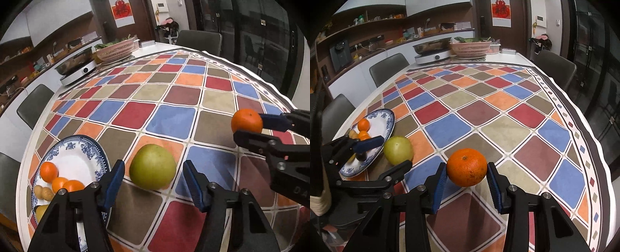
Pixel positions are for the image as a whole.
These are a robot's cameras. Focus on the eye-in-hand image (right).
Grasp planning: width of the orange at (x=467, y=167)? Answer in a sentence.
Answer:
That'd be about 0.038 meters.
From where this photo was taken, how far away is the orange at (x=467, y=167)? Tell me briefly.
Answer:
Roughly 0.101 meters from the viewpoint.
